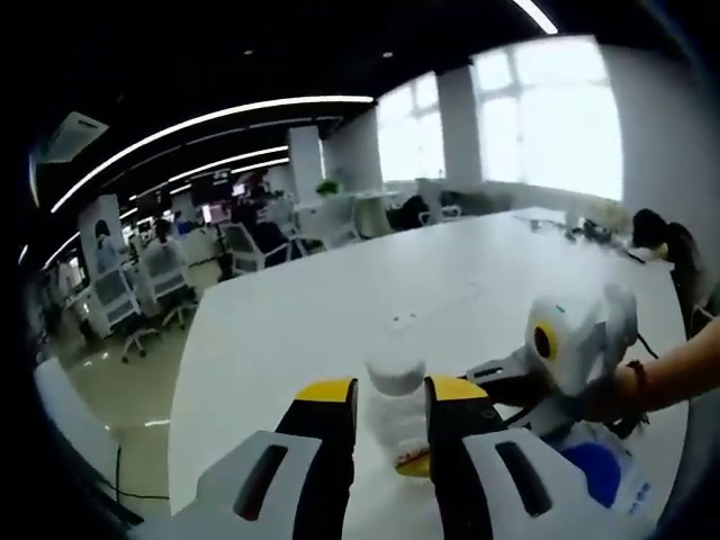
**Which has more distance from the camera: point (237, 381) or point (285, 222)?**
point (285, 222)

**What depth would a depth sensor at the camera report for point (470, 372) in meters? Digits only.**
0.20

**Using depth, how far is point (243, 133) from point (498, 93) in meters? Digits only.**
4.89

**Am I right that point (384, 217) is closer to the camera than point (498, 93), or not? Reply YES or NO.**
NO

